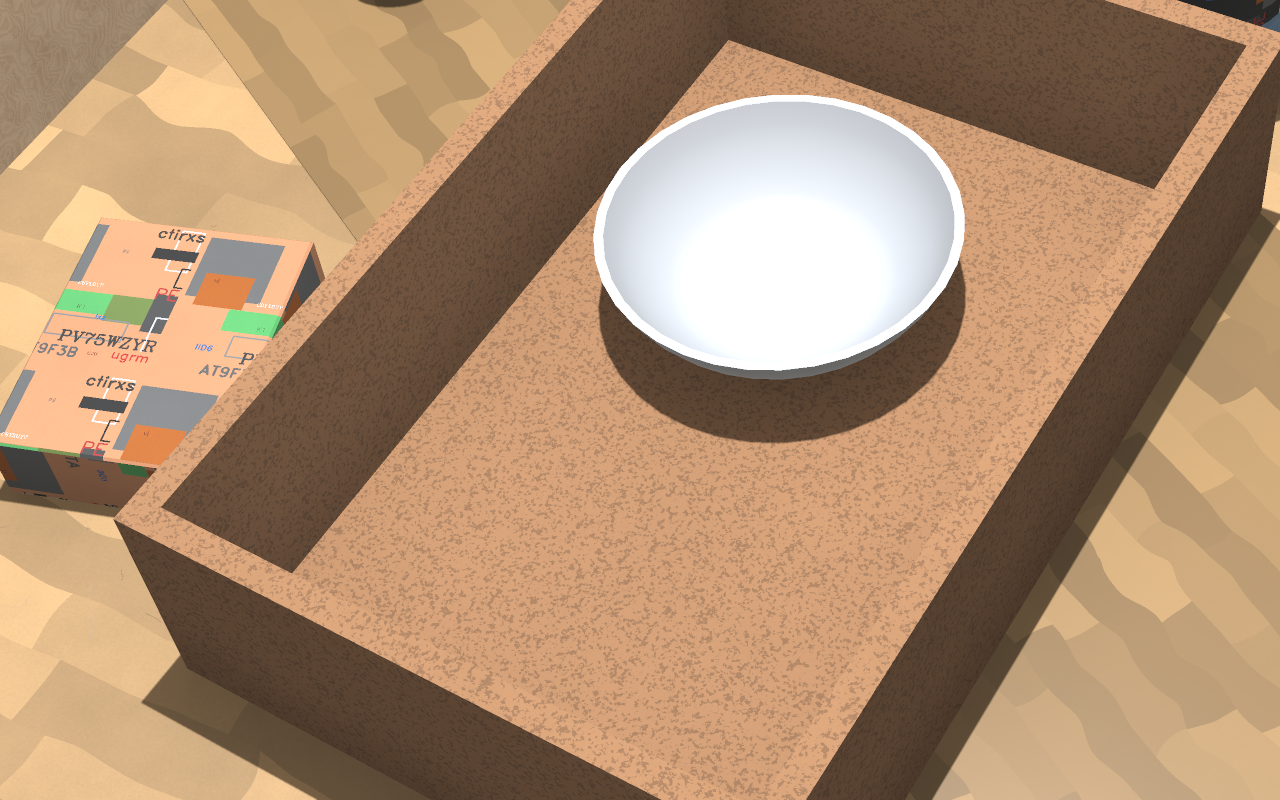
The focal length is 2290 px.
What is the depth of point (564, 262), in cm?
73.9
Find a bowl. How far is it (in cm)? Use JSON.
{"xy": [779, 235], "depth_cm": 73.1}
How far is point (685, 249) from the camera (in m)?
0.728
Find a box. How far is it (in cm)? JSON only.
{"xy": [143, 353], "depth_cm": 70.4}
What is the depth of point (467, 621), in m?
0.658
